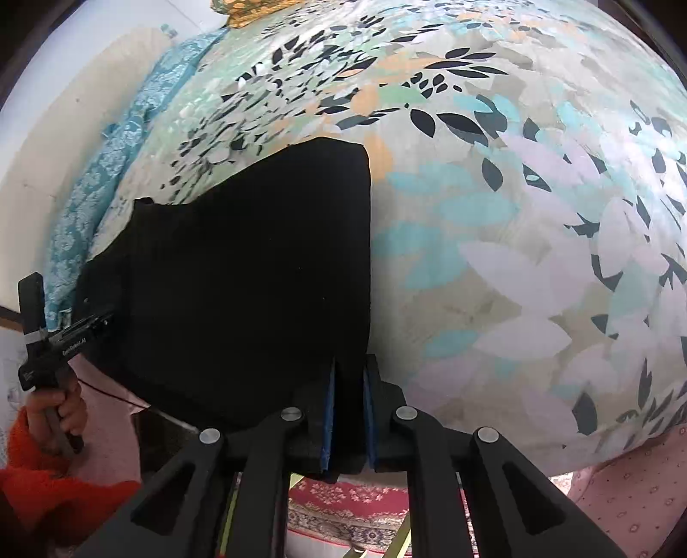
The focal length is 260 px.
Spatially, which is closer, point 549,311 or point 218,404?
point 549,311

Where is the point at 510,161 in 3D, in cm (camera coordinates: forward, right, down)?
(11.8, 9.6, -7.8)

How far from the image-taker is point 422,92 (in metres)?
0.16

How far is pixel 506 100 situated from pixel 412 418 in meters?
0.21

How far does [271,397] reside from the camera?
0.13 meters

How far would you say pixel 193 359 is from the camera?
0.510ft

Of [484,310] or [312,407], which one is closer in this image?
[312,407]

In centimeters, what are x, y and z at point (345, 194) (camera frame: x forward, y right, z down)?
(13.5, -0.1, -5.4)

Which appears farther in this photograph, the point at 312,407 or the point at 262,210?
the point at 262,210

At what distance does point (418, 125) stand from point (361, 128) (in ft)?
0.14

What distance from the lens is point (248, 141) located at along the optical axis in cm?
23.8

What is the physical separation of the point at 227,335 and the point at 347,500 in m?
0.60

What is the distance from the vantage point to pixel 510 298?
0.336 feet

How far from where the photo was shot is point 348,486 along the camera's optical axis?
20.30 inches

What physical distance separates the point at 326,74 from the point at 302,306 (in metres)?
0.28

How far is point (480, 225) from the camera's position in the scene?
0.12 metres

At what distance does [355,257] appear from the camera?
0.13 m
